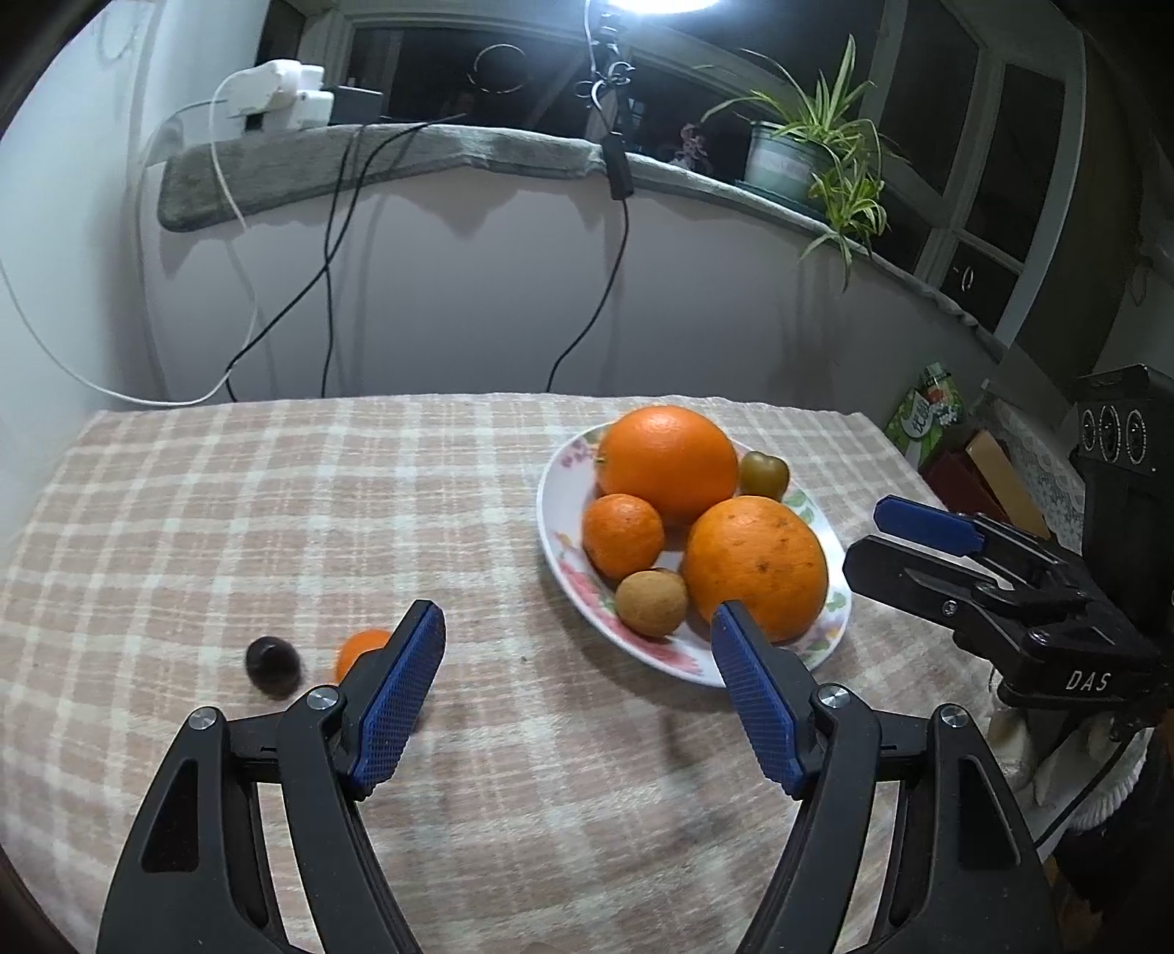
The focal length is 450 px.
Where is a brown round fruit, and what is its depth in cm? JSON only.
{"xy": [650, 604], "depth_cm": 16.9}
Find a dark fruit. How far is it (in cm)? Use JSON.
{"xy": [274, 665], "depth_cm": 13.5}
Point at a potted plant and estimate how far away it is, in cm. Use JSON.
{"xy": [800, 158], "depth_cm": 41.0}
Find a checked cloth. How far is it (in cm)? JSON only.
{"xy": [294, 514], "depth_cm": 20.6}
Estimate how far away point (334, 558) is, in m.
0.196
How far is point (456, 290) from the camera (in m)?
0.404
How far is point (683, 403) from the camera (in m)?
0.383
